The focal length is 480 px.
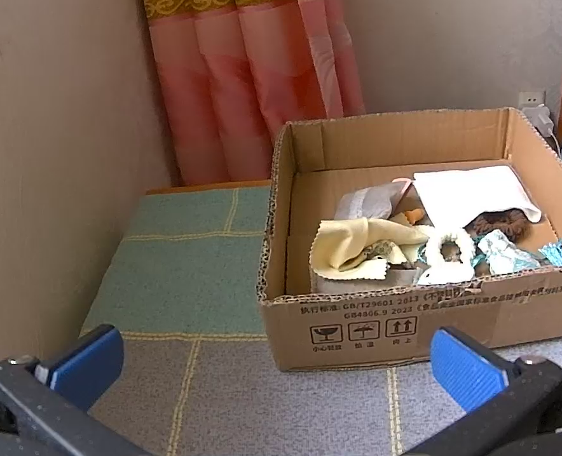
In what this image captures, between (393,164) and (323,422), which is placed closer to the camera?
(323,422)

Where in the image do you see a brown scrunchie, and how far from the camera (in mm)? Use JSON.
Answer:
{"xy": [500, 225], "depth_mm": 372}

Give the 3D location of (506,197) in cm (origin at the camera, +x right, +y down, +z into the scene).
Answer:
(20.9, -2.7, 40.5)

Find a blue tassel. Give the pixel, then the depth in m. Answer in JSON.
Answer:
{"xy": [555, 253], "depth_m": 0.343}

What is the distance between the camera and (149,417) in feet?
1.01

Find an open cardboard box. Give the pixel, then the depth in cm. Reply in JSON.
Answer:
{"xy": [442, 312], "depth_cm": 28.2}

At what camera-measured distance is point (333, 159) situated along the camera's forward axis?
493 mm

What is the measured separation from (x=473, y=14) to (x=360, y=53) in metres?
0.30

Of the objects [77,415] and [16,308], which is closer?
[77,415]

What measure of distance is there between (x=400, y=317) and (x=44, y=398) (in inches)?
9.50

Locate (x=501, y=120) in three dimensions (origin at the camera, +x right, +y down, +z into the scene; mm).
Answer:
(235, -113, 456)

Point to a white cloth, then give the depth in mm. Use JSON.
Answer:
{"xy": [471, 188], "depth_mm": 428}

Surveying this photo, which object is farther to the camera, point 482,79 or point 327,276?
point 482,79

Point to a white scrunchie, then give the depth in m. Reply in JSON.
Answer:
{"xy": [450, 258], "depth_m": 0.365}

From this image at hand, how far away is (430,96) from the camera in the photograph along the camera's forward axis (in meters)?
1.14

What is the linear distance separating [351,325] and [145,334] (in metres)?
0.18

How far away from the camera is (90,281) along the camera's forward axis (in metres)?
0.44

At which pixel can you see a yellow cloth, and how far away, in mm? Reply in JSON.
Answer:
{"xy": [360, 239], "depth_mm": 342}

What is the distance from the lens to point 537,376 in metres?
0.08

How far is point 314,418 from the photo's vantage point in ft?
0.96

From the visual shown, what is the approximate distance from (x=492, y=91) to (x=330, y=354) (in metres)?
1.07

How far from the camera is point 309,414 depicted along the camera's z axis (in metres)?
0.30

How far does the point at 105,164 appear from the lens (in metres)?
0.52
